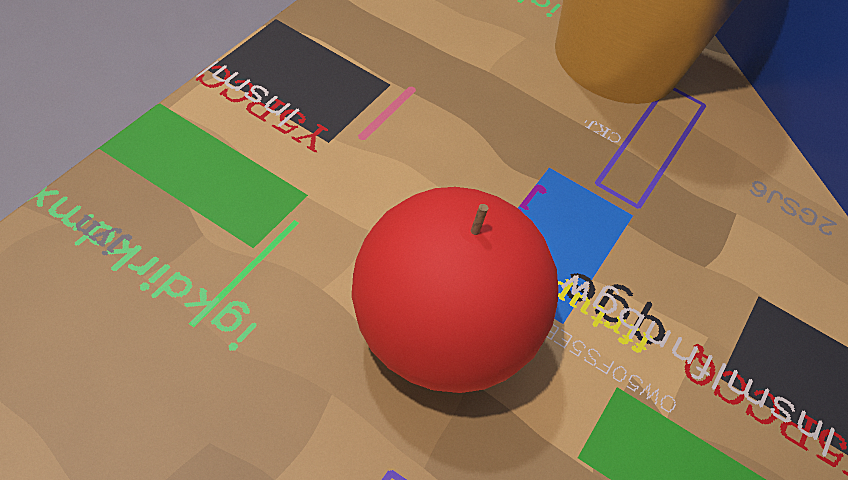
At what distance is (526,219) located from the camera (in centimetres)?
25.1

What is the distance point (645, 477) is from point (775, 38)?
8.03 inches

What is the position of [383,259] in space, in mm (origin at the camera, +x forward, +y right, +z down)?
(239, -11, 5)

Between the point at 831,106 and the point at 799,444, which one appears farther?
the point at 831,106

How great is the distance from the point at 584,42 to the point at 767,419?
15.8 centimetres

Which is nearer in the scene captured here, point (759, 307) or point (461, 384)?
point (461, 384)

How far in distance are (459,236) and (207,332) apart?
8.6 cm

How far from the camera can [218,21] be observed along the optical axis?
1.487 meters

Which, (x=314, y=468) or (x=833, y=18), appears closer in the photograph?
(x=314, y=468)

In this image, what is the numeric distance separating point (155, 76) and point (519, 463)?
1252 mm

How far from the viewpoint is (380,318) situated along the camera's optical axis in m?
0.239

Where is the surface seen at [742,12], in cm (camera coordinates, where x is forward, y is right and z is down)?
(38.6, 13.9, -9.9)

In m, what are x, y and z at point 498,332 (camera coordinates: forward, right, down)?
(0.233, 0.020, 0.024)

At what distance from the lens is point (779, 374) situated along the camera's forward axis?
295 mm

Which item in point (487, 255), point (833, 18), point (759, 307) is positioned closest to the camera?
point (487, 255)

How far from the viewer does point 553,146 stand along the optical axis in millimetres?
343

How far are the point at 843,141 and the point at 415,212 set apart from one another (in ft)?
0.641

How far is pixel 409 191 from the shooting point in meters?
0.316

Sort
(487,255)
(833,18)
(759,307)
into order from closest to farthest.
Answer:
(487,255), (759,307), (833,18)

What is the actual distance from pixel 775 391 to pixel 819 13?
153mm

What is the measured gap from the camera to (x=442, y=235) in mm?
236

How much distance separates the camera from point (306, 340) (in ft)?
0.892

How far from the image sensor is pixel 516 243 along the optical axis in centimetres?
24.0
